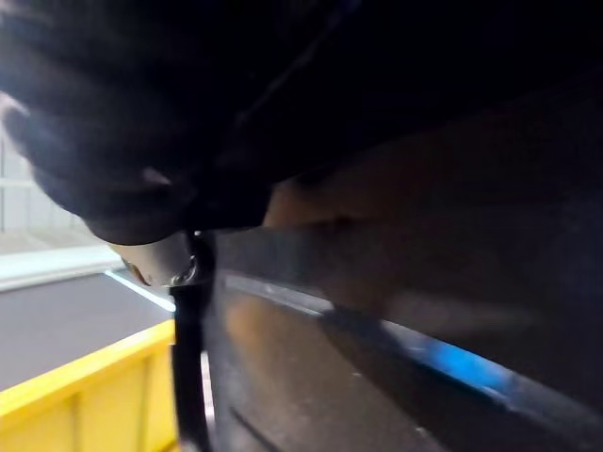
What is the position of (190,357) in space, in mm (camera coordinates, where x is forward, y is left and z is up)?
(158, 58, -68)

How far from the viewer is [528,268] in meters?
0.07

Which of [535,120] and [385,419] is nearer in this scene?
[535,120]

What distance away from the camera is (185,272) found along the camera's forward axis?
0.403ft

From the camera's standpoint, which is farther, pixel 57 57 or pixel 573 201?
pixel 573 201

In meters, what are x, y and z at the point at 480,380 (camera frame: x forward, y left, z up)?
(0.079, -0.052, -0.041)

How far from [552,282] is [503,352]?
0.072ft

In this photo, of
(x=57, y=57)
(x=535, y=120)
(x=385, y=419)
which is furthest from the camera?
(x=385, y=419)

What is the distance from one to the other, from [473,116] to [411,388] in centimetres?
8.6

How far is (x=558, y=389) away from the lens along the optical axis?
0.221 ft

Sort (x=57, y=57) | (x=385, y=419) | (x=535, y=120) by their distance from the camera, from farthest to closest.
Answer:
1. (x=385, y=419)
2. (x=535, y=120)
3. (x=57, y=57)

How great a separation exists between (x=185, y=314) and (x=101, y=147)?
0.364 ft

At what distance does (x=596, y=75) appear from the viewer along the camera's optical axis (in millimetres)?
62

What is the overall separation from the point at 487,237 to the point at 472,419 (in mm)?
52

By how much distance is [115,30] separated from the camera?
5.1 cm

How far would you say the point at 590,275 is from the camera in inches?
2.85

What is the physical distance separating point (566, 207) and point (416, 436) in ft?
0.27

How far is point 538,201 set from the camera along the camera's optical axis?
0.257 feet

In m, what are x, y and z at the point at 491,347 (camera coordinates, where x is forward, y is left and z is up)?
(0.076, -0.053, -0.030)

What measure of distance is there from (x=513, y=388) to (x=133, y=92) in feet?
0.38

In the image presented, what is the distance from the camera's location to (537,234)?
0.08 meters

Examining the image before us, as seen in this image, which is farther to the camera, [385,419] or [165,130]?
[385,419]

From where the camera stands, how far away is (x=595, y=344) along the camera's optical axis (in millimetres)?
66
